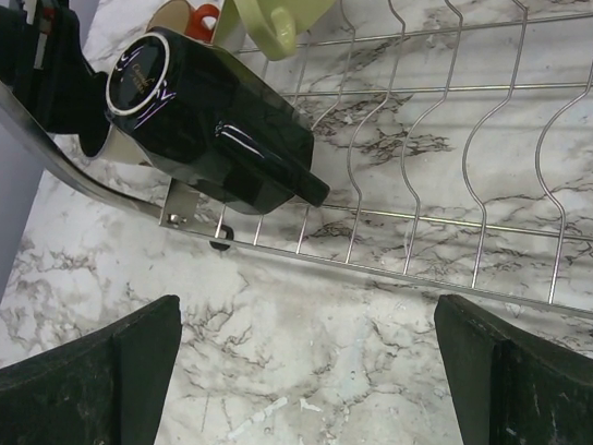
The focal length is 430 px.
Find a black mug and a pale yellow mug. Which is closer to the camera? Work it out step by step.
Black mug: at (210, 125), depth ≈ 22.3 cm
Pale yellow mug: at (276, 13), depth ≈ 28.9 cm
Compare the depths: 22.3 < 28.9
Closer to the camera: black mug
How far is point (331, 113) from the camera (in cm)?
35.7
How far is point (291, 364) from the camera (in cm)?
32.4
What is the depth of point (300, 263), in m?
0.340
